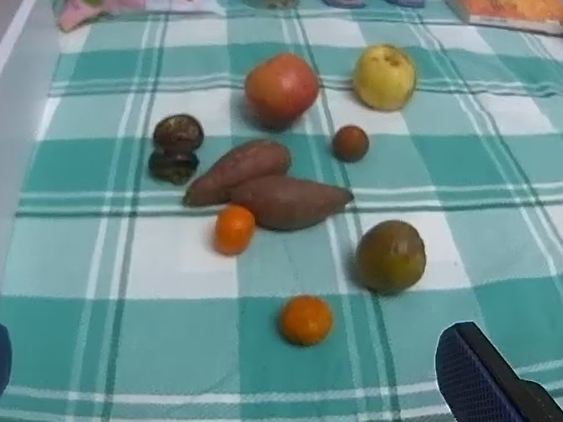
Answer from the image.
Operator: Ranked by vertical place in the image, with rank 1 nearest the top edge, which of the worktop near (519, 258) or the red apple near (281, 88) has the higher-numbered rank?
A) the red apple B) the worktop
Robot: B
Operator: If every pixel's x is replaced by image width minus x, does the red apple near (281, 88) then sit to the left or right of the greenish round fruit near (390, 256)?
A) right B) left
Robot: A
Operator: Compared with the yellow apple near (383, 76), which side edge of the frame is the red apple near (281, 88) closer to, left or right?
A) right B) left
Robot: B
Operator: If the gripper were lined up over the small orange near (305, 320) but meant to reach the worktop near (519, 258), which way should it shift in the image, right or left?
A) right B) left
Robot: A
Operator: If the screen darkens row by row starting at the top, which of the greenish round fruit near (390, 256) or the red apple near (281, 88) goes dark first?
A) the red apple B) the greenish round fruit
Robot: A
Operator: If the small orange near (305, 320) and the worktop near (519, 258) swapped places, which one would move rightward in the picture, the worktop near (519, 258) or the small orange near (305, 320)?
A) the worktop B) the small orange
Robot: B
